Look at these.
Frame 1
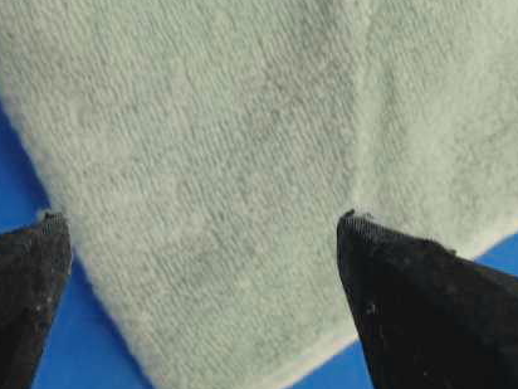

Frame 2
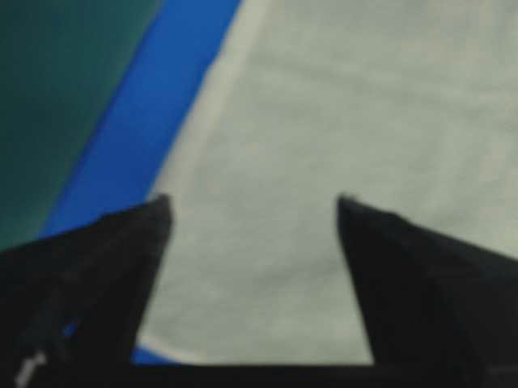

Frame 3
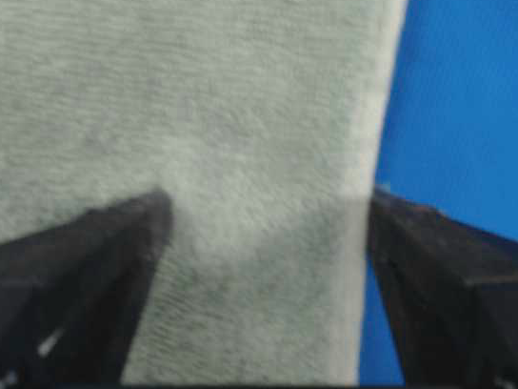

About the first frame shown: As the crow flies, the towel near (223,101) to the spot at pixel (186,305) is 68 mm.
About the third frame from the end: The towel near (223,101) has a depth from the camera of 257 mm.
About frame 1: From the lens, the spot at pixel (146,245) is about 255 mm away.
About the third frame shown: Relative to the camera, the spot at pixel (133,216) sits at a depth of 135 mm.
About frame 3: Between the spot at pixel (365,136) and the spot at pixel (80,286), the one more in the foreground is the spot at pixel (80,286).
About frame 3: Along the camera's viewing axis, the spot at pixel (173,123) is 151 mm out.
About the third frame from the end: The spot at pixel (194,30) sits 250 mm from the camera.
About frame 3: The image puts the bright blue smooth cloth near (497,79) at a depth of 145 mm.
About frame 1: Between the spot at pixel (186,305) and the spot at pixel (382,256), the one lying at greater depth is the spot at pixel (186,305).
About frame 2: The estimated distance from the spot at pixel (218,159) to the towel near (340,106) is 79 mm.
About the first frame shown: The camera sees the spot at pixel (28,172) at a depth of 249 mm.
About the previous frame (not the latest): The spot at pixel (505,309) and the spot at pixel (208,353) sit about 235 mm from each other.
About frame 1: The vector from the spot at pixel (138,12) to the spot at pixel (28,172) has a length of 61 mm.
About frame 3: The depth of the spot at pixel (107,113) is 152 mm.
